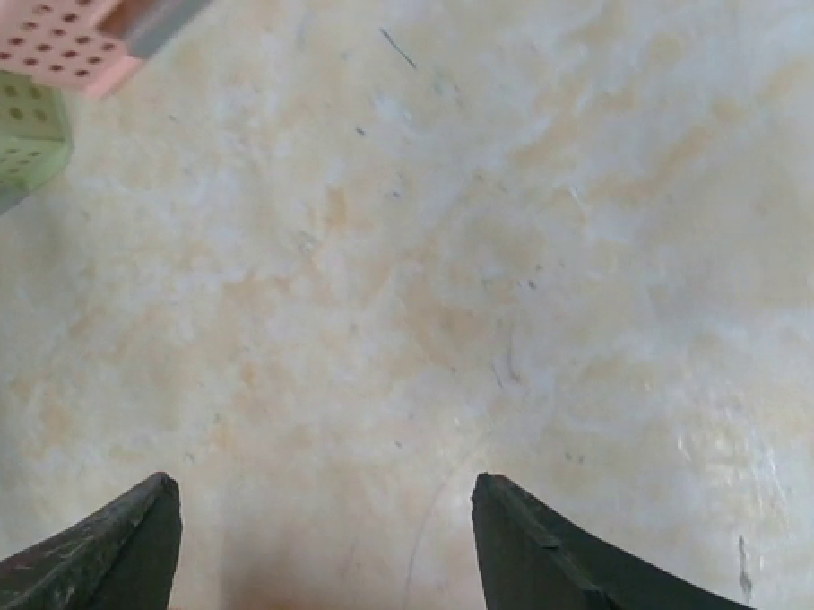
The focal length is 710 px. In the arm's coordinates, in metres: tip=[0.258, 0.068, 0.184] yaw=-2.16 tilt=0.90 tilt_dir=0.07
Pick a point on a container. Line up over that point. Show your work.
Container: at (70, 20)
Going straight down, the gripper lands at: (595, 374)
Error right in the image ≈ -0.266 m
Error up in the image ≈ 0.164 m
Image right, in the arm's axes = (cos(yaw), sin(yaw)) = (cos(-2.16), sin(-2.16)) = (-0.556, -0.831)
Image up, in the arm's axes = (-sin(yaw), cos(yaw)) = (0.831, -0.556)
Move = error right * image right + error up * image up = -0.266 * (-0.556, -0.831) + 0.164 * (0.831, -0.556) = (0.284, 0.130) m
Target = tip + move = (0.258, 0.068) + (0.284, 0.130) = (0.542, 0.198) m
Length of the move = sqrt(0.284^2 + 0.130^2) = 0.312 m
Lined up before the move (within 0.02 m)? 0.312 >= 0.02, so no
